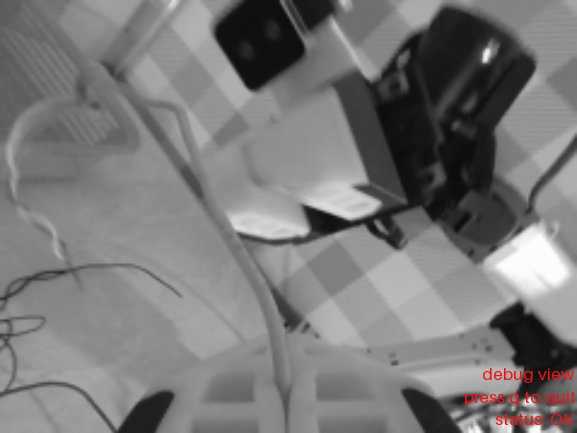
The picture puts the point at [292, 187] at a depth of 0.11 m.
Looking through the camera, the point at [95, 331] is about 0.38 m away.
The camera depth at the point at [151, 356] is 0.41 m.
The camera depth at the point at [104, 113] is 0.52 m.
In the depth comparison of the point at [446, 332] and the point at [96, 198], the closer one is the point at [96, 198].
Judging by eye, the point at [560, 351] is 0.35 m from the camera.
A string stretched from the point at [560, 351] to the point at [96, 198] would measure 0.59 m.
